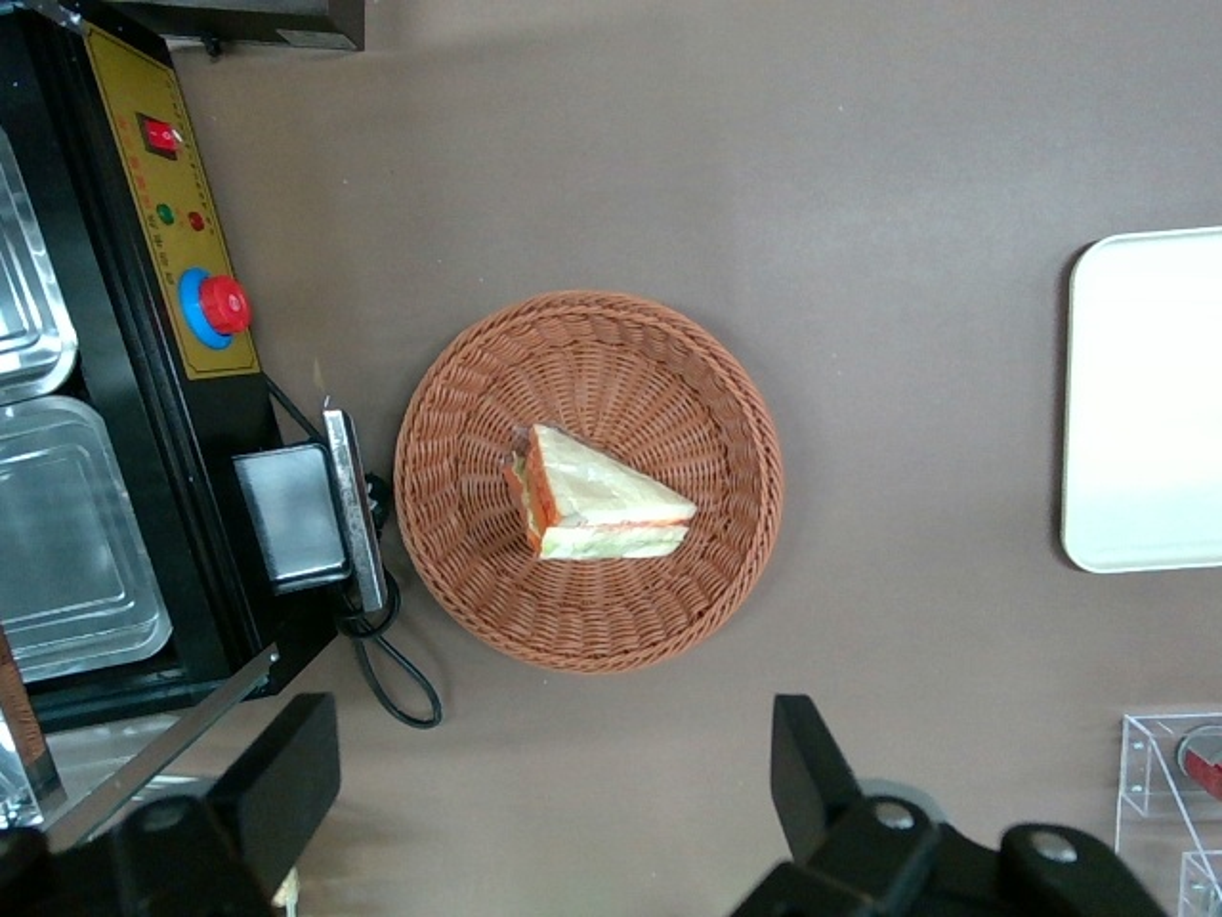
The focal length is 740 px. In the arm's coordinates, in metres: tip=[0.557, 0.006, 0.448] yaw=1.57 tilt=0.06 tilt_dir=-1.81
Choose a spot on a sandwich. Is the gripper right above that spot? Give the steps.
Sandwich: pixel (596, 501)
Going straight down, the gripper lands at: (627, 452)
Gap right in the image ≈ -0.018 m
Gap up in the image ≈ -0.022 m
Image right, in the arm's axes = (cos(yaw), sin(yaw)) = (cos(1.57), sin(1.57)) = (0.001, 1.000)
Image up, in the arm's axes = (-sin(yaw), cos(yaw)) = (-1.000, 0.001)
Move = gap right × image right + gap up × image up = -0.018 × (0.001, 1.000) + (-0.022) × (-1.000, 0.001) = (0.022, -0.018) m
Target = tip + move = (0.557, 0.006) + (0.022, -0.018) = (0.579, -0.012) m
Distance to move = √(0.022² + (-0.018)²) = 0.028 m
Lined up (within 0.02 m)? 0.028 ≥ 0.02, so no
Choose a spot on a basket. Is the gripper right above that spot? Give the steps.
Basket: pixel (468, 384)
Going straight down, the gripper lands at: (627, 452)
Gap right in the image ≈ -0.120 m
Gap up in the image ≈ 0.055 m
Image right, in the arm's axes = (cos(yaw), sin(yaw)) = (cos(1.57), sin(1.57)) = (0.001, 1.000)
Image up, in the arm's axes = (-sin(yaw), cos(yaw)) = (-1.000, 0.001)
Move = gap right × image right + gap up × image up = -0.120 × (0.001, 1.000) + 0.055 × (-1.000, 0.001) = (-0.055, -0.120) m
Target = tip + move = (0.557, 0.006) + (-0.055, -0.120) = (0.502, -0.114) m
Distance to move = √((-0.055)² + (-0.120)²) = 0.132 m
Lined up (within 0.02 m)? 0.132 ≥ 0.02, so no
